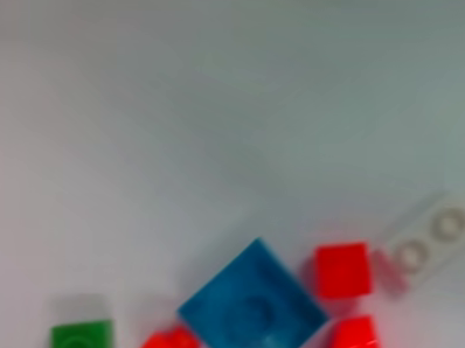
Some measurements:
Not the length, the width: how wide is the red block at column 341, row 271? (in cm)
Approximately 1.7 cm
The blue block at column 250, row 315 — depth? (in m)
Approximately 0.206 m
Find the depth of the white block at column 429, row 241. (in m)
Approximately 0.215 m
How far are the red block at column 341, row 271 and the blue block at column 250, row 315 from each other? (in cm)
Approximately 2.9 cm
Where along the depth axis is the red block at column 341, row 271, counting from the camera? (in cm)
Approximately 20.9 cm
